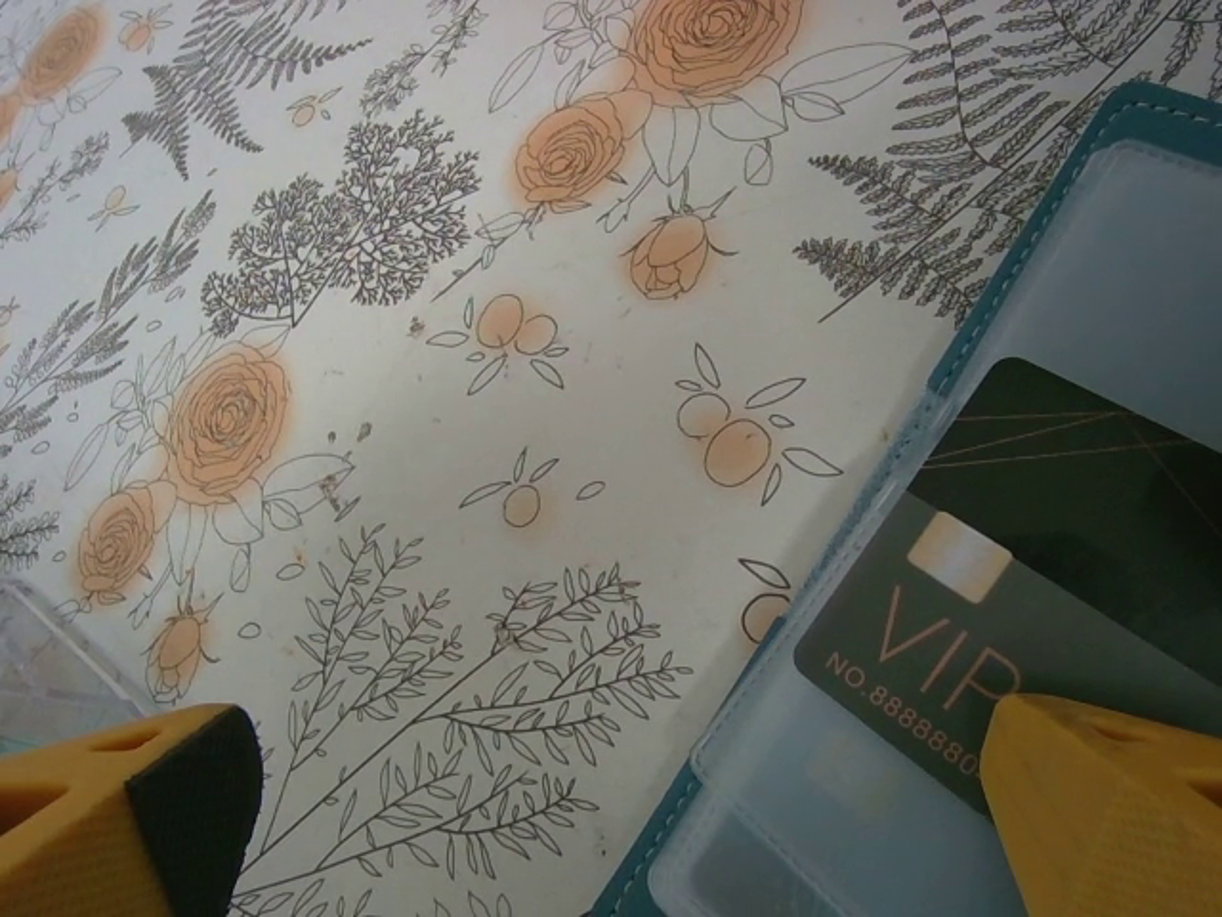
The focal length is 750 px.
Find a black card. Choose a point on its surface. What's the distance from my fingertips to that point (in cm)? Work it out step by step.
Where the fingertips would meet: at (618, 739), depth ≈ 9.3 cm
Black card: at (1045, 562), depth ≈ 9.7 cm
Forward = object depth - fingertip depth = 9.7 - 9.3 = 0.4 cm
Right of the fingertips ≈ 5.6 cm
Down from the fingertips ≈ -2.1 cm
Total distance = √(forward² + right² + down²) = √(0.4² + 5.6² + (-2.1)²) = 6.0 cm
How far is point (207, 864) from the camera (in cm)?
8.4
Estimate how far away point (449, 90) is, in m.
0.190
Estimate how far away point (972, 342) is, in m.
0.123
